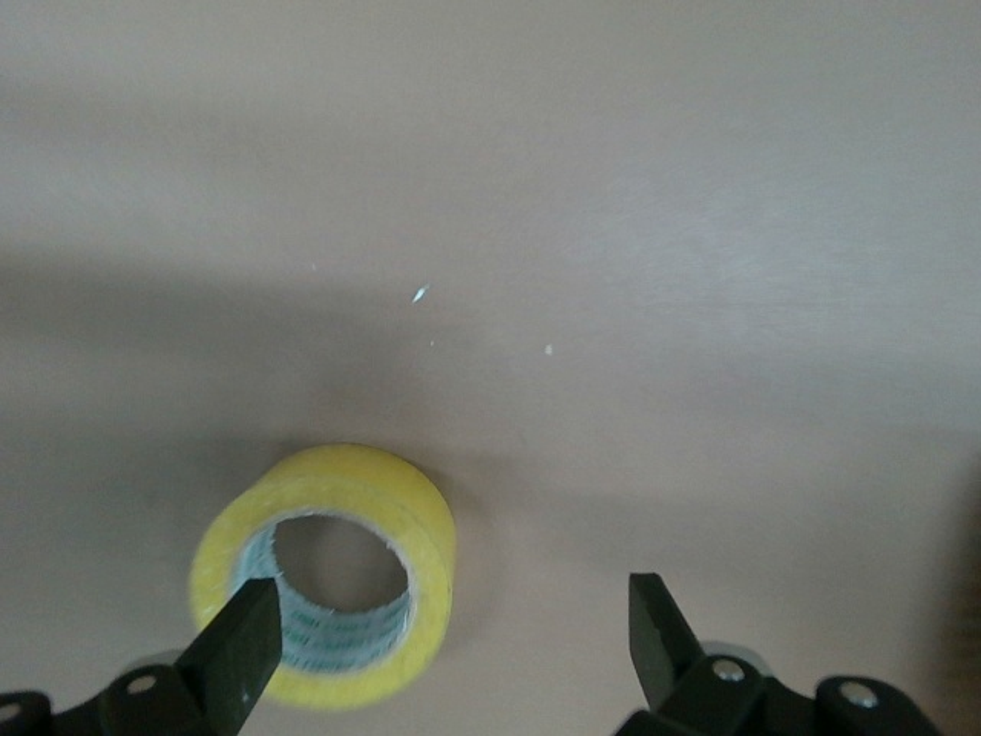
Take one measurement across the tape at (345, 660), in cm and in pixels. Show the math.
Real span ≈ 10.6 cm
Opposite edges: (248, 491), (429, 663)
Span in pixels = sqrt((429 - 248)^2 + (663 - 491)^2) = 250 px
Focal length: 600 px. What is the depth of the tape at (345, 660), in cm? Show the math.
Distance from the camera = focal length * real span / span in pixels = 600 * 10.6 / 250 = 25.4 cm
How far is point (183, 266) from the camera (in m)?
0.277
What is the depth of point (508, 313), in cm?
27.9
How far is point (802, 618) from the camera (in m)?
0.302
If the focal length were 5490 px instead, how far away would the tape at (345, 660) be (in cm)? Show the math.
Distance from the camera = focal length * real span / span in pixels = 5490 * 10.6 / 250 = 232.8 cm
